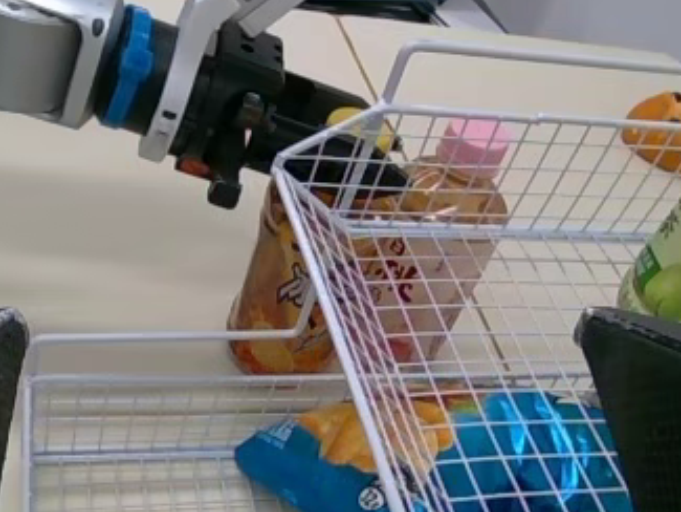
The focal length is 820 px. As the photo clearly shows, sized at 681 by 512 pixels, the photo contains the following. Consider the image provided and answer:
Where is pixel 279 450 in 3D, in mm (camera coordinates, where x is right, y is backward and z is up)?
(-27, -351, -83)

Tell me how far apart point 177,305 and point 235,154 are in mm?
137

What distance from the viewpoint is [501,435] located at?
0.31 metres

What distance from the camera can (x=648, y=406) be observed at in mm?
92

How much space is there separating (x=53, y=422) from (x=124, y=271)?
0.347 feet

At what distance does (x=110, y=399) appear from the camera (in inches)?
15.24

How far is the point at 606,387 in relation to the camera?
10.3 centimetres

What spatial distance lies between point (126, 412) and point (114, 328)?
5.1 centimetres

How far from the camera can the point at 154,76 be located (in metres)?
0.31

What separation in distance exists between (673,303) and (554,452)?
0.237 feet

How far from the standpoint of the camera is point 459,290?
399mm

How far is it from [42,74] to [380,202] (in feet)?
0.46

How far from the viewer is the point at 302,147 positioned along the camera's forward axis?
0.28 m

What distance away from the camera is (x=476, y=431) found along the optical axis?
0.31 meters

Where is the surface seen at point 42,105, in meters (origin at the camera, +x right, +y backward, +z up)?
(-0.120, -0.318, 0.060)

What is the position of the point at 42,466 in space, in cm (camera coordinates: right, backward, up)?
(-13.4, -35.6, -9.5)

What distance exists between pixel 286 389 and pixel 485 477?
0.14 m

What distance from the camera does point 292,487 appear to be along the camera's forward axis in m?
0.33
